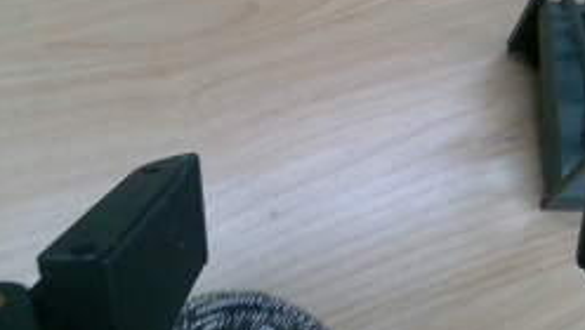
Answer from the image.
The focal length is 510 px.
Estimate the distance between the camera and the spot at pixel column 402, row 208.
(1) 103 mm (2) 215 mm (3) 49 mm
2

What's farther from the viewpoint: the spot at pixel column 159, row 298 or the spot at pixel column 435, row 180?
(1) the spot at pixel column 435, row 180 (2) the spot at pixel column 159, row 298
1

Taking depth into account, what's the distance between the spot at pixel column 553, row 130 and the spot at pixel column 8, row 67?
(1) 244 mm (2) 148 mm
1

which one closer to camera, the spot at pixel column 270, row 293 or the spot at pixel column 8, row 67?
(1) the spot at pixel column 270, row 293 (2) the spot at pixel column 8, row 67
1

Depth estimate for the spot at pixel column 553, row 130, please.
(1) 417 mm (2) 212 mm (3) 108 mm
2

How far into the scene is the spot at pixel column 515, row 121, counting from the camera?
(1) 88 mm (2) 239 mm (3) 145 mm
2

how far the spot at pixel column 402, row 208 from the spot at pixel column 515, row 121
(1) 194 mm (2) 122 mm (3) 77 mm (4) 48 mm
3

